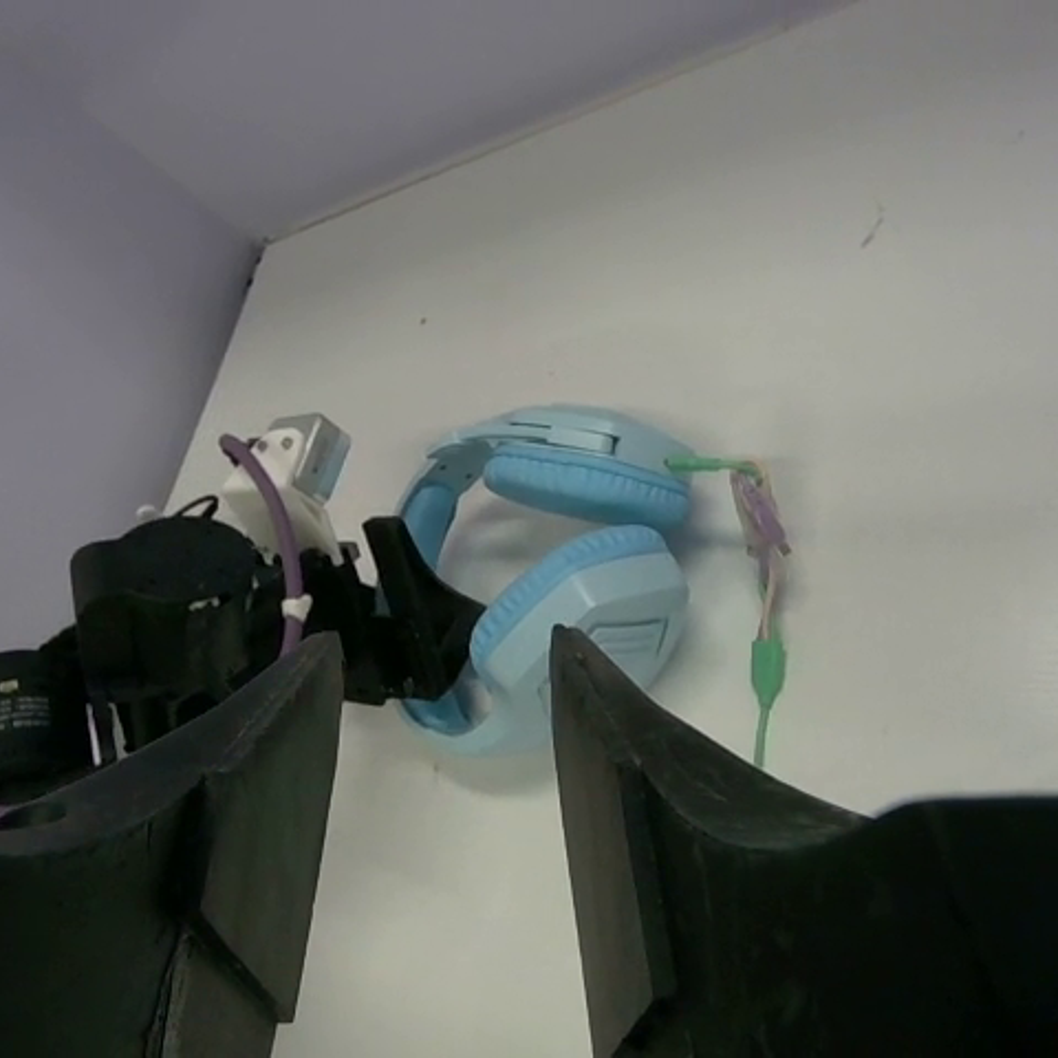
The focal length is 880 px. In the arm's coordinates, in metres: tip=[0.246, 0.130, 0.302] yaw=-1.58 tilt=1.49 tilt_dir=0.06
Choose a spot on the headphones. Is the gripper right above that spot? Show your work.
Headphones: pixel (591, 463)
Spot straight below the gripper: (915, 898)
Error right in the picture ≈ -0.071 m
Error up in the picture ≈ 0.191 m
Picture right, in the arm's axes = (cos(yaw), sin(yaw)) = (cos(-1.58), sin(-1.58)) = (-0.009, -1.000)
Picture up, in the arm's axes = (-sin(yaw), cos(yaw)) = (1.000, -0.009)
Move = error right × picture right + error up × picture up = -0.071 × (-0.009, -1.000) + 0.191 × (1.000, -0.009) = (0.192, 0.069) m
New position = tip + move = (0.246, 0.130) + (0.192, 0.069) = (0.438, 0.199) m
Length of the move = √(0.192² + 0.069²) = 0.204 m
Lined up (within 0.02 m)? 0.204 ≥ 0.02, so no
